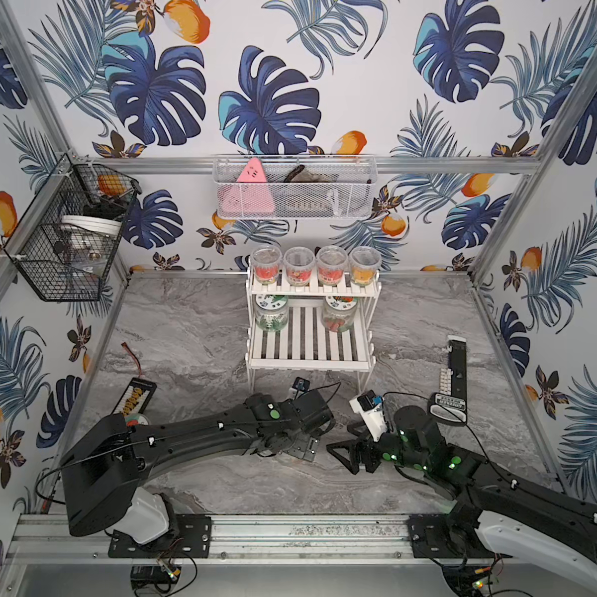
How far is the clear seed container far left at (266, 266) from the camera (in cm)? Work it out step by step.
Opposite edges: (266, 246), (266, 285)
Physical size ≈ 8.6 cm
Size in pixels = 285 − 246 = 39 px
Focal length ≈ 370 px
Depth = focal length × physical size / size in pixels = 370 × 8.6 / 39 = 81.6 cm
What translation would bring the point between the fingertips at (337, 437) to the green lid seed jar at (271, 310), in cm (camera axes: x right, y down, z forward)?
-14.5, -27.8, 6.3
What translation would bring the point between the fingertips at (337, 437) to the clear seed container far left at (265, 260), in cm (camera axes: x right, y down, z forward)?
-15.5, -38.3, -1.4
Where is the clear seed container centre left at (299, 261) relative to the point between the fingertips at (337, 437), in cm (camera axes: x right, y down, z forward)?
-8.4, -38.0, -1.8
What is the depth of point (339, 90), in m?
0.840
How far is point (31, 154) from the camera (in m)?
0.827
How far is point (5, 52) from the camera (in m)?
0.748
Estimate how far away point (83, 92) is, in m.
0.835
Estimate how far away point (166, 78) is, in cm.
81.6
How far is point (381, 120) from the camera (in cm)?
89.3
